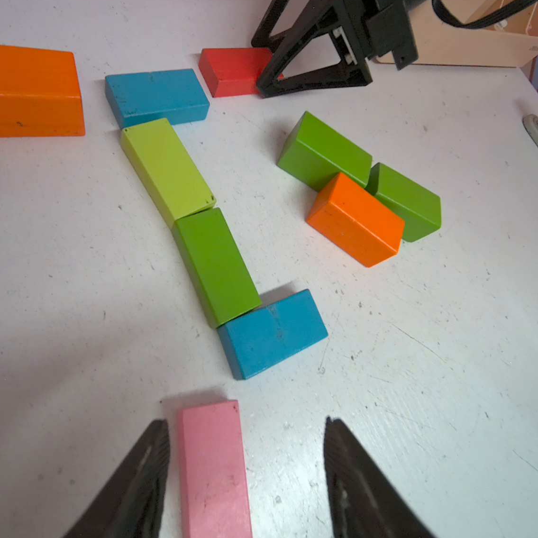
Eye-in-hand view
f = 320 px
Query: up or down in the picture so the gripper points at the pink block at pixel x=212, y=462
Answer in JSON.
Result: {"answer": "down"}
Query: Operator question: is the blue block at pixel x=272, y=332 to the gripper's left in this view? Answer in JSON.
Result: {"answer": false}
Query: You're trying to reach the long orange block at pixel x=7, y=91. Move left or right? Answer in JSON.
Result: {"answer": "left"}
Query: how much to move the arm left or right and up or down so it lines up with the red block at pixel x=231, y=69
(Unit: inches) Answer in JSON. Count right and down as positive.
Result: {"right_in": -0.4, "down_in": -3.8}
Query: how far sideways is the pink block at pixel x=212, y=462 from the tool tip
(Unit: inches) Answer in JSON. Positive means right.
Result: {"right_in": -0.6}
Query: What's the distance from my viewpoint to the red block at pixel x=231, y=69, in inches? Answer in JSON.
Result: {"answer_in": 9.1}
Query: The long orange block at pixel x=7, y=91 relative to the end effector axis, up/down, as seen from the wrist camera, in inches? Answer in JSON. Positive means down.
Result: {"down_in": -3.4}
